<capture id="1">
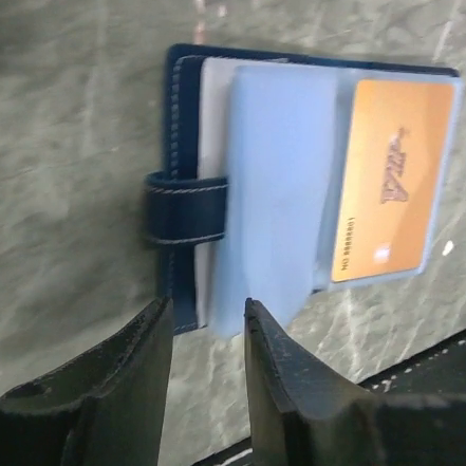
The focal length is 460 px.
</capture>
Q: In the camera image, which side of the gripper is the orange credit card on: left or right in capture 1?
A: right
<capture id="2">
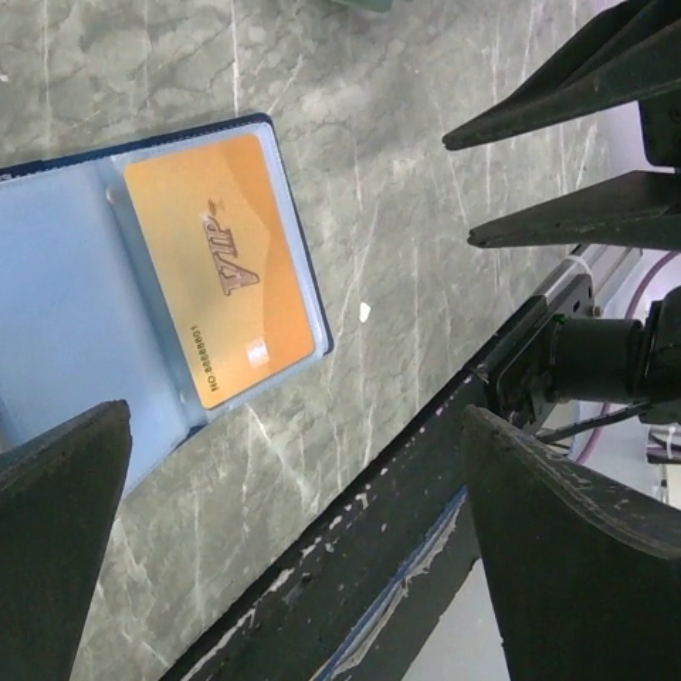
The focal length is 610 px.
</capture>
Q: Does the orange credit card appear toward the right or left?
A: left
